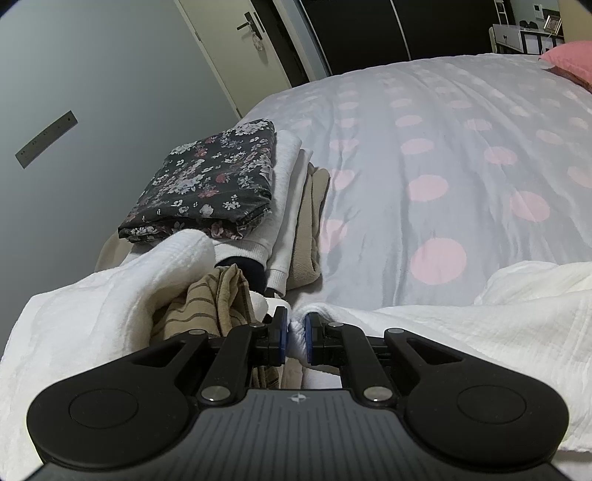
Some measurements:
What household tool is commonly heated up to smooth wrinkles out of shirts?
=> A clothes iron
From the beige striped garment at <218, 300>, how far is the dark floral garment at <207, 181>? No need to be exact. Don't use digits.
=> two hundred twenty-nine millimetres
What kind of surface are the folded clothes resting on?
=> They are resting on a bed with a grey sheet patterned with pink dots.
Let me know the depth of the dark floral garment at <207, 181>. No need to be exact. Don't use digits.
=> three hundred twenty-eight millimetres
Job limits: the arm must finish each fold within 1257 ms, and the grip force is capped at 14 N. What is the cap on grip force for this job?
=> The grip force is capped at 14 N.
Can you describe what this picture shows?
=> A black gripper is in front of white cloth and a pile of folded clothes, including a dark floral one, on a bed in a room with a door.
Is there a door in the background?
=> Yes, there is.
